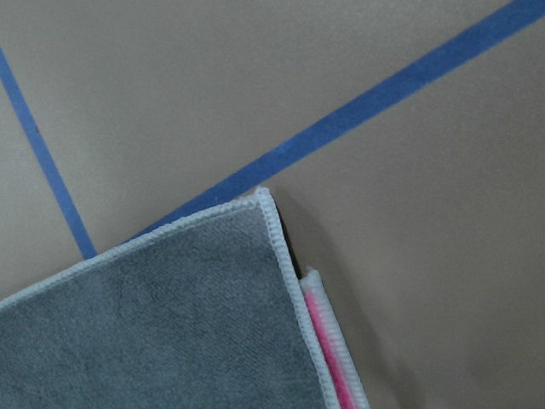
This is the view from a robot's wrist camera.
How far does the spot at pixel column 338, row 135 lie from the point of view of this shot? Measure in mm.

161 millimeters.

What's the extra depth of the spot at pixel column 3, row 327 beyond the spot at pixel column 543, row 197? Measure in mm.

93 millimeters.

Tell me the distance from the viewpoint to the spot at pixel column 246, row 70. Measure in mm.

173 millimeters.

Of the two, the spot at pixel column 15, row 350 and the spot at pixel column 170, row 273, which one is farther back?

The spot at pixel column 15, row 350.

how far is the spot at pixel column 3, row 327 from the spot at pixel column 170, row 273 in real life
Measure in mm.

124 millimeters.

